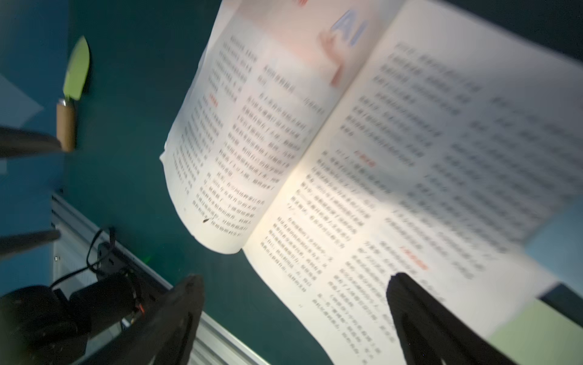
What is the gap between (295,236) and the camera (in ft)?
0.641

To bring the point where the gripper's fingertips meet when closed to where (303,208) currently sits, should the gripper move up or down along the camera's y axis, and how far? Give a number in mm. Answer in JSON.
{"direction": "up", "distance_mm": 23}

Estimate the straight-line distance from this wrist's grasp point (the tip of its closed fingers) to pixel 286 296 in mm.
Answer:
129

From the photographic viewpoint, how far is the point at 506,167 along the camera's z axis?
0.435 feet

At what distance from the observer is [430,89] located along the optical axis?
0.145 metres

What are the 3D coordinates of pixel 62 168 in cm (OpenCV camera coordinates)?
(-45.8, -1.2, 40.9)

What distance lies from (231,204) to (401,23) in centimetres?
19.3

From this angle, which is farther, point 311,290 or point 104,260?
point 104,260

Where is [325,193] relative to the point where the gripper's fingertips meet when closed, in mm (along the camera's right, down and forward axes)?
(25, -37, 84)

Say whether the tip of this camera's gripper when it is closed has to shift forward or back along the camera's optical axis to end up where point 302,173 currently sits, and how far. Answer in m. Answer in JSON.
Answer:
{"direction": "forward", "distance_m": 0.091}

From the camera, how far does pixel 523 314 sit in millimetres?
134

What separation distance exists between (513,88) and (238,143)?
19.1 cm

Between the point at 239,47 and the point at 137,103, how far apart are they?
0.226 m

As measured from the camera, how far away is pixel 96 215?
36.2 centimetres

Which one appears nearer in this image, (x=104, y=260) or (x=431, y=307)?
(x=431, y=307)

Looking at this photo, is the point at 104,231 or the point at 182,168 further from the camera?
the point at 104,231

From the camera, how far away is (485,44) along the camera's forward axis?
5.21 inches

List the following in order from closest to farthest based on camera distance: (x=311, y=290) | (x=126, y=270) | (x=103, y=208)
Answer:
(x=311, y=290)
(x=126, y=270)
(x=103, y=208)

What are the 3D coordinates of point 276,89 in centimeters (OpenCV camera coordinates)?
(-1.1, -6.1, 15.5)

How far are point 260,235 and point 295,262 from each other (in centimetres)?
4.4

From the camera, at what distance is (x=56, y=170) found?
41.0 centimetres

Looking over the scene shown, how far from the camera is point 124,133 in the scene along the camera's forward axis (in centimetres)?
30.9

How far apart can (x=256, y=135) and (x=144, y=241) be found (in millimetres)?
266

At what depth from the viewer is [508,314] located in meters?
0.137

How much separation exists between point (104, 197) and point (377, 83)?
439 mm

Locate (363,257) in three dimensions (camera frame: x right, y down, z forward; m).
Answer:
(0.061, 0.063, 0.171)

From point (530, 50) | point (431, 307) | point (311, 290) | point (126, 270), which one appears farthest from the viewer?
point (126, 270)
